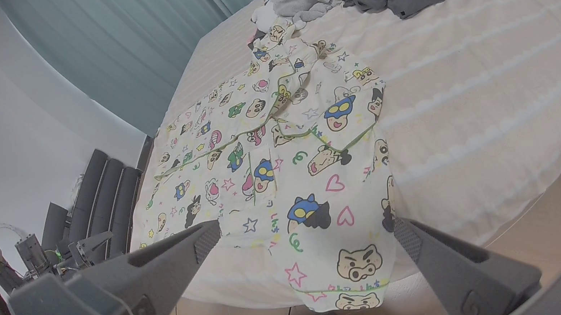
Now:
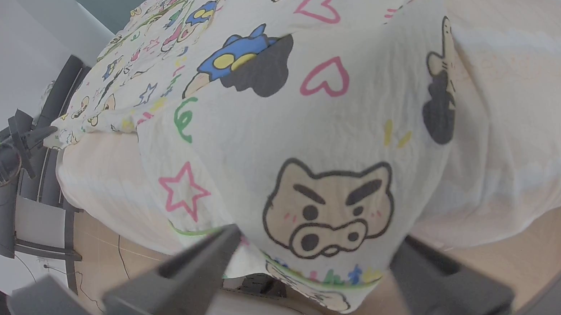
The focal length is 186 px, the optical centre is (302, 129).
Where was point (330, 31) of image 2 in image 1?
[341, 193]
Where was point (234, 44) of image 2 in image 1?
[301, 203]
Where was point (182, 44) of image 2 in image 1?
[264, 196]
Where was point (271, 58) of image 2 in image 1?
[322, 213]
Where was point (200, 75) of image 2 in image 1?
[292, 221]
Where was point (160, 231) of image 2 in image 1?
[276, 293]
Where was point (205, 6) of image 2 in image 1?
[263, 164]
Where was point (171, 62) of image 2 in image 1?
[264, 209]
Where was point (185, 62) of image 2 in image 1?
[276, 211]
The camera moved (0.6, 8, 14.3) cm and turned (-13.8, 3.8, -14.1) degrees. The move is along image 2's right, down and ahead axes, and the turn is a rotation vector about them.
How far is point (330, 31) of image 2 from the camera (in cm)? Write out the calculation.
Match in image 1: (341, 193)
Lens distortion: too large to triangulate
Estimated depth: about 8.2 cm
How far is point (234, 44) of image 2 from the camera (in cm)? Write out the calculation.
Match in image 1: (301, 203)
Lens distortion: too large to triangulate
Estimated depth: about 9.4 cm
